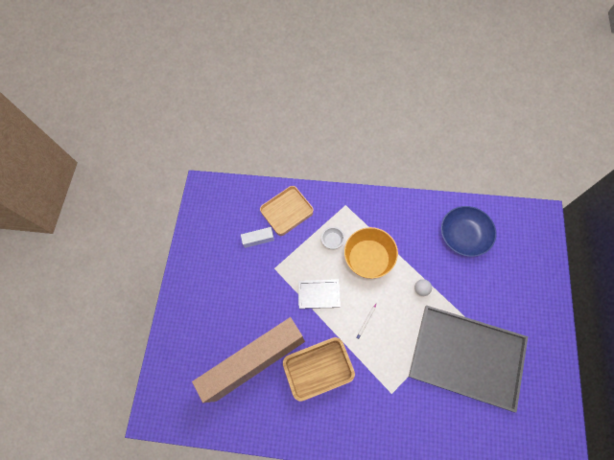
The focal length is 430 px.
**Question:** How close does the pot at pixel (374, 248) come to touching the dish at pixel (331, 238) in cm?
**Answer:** 1.5 centimetres.

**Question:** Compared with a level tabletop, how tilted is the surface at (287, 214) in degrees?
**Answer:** 0 deg.

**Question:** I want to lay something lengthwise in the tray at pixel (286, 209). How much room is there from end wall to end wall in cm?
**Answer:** 10.8 centimetres.

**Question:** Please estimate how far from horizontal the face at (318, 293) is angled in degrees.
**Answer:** 0 deg.

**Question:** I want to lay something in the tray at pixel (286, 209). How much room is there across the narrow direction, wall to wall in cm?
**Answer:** 9.2 centimetres.

